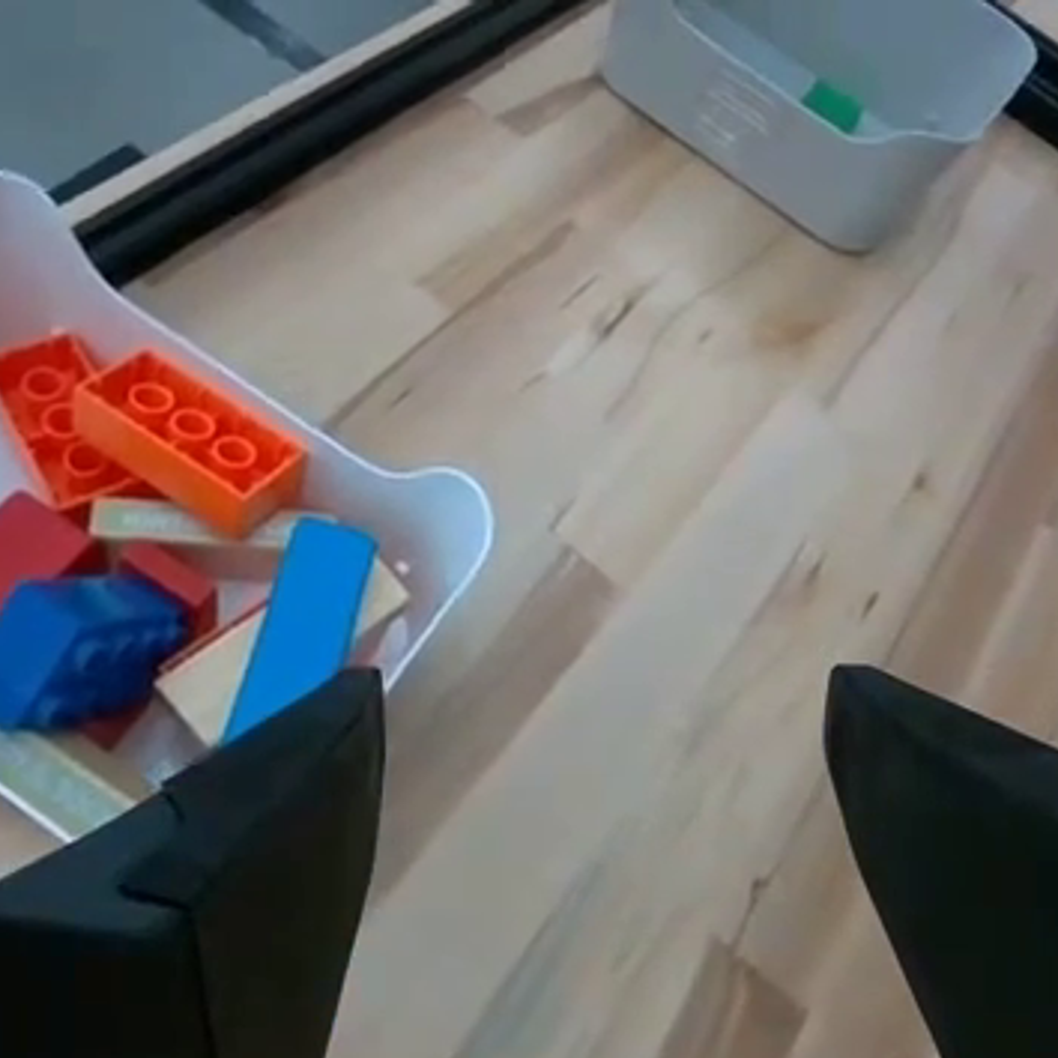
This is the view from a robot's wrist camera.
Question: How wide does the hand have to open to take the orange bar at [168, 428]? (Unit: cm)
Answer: Roughly 3.7cm.

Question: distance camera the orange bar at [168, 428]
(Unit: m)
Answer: Roughly 0.299m.

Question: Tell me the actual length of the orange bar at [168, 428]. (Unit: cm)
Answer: Roughly 7.1cm.

